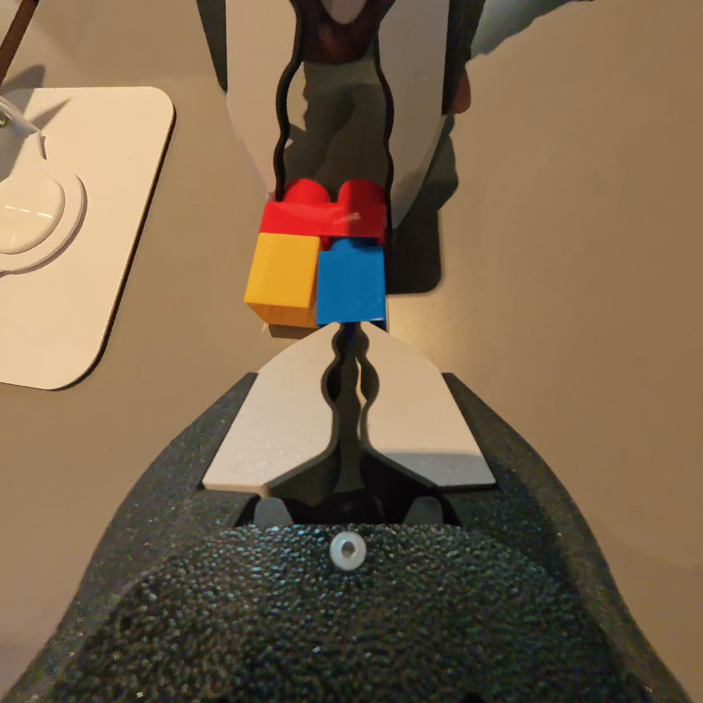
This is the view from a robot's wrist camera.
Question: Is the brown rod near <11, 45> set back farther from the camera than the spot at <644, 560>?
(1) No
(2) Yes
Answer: (2) Yes

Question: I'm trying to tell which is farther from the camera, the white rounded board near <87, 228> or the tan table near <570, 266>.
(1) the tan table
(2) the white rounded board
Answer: (2) the white rounded board

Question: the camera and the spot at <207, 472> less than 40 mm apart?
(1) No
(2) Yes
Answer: (1) No

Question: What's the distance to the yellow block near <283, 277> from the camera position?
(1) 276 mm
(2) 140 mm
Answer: (2) 140 mm

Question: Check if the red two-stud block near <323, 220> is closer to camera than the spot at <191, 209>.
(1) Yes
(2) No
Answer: (1) Yes

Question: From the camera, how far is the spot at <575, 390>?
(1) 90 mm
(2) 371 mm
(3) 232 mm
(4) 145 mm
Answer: (4) 145 mm

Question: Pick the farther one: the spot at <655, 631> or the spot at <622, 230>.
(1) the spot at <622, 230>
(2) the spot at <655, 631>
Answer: (1) the spot at <622, 230>

